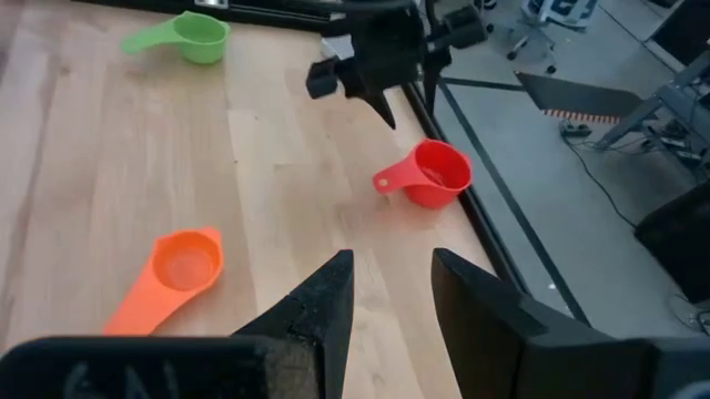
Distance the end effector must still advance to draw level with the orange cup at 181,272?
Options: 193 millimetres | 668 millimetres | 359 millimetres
193 millimetres
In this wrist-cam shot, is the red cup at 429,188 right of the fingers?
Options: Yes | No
Yes
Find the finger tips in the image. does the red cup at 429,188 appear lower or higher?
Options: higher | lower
higher
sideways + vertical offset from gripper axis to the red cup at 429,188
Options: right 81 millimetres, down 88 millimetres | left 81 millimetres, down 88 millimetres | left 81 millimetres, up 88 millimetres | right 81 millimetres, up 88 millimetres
right 81 millimetres, down 88 millimetres
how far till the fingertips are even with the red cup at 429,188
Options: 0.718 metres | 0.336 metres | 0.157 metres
0.336 metres
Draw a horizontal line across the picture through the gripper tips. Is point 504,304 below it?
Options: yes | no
yes
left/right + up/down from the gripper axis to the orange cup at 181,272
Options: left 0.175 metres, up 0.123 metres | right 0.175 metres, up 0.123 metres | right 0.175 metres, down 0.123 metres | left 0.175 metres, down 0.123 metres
left 0.175 metres, down 0.123 metres
